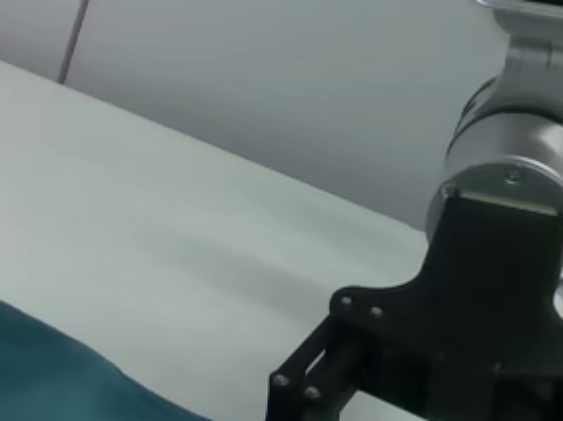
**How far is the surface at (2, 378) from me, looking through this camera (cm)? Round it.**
39 cm from the camera.

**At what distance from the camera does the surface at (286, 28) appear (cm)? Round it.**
That's 85 cm.

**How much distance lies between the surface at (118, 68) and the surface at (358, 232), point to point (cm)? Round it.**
Looks like 22 cm.

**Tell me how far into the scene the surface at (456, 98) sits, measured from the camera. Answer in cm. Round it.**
That's 85 cm.

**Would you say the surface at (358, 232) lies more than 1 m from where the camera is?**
No.

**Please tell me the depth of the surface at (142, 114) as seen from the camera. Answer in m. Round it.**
Looks like 0.88 m.

